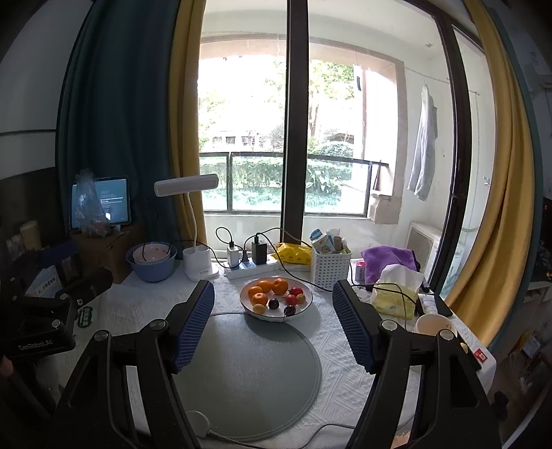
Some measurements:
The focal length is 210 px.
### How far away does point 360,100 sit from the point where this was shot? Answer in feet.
Along the camera's viewing axis, point 360,100 is 5.8 feet out.

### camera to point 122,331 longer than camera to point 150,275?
no

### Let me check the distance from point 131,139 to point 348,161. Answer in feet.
From point 131,139 to point 348,161 it is 6.7 feet.

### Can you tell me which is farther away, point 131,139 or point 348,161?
Between point 131,139 and point 348,161, the one lying at greater depth is point 348,161.

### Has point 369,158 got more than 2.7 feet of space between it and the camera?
yes

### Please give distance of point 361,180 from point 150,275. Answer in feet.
The 3D distance between point 361,180 and point 150,275 comes to 7.2 feet.

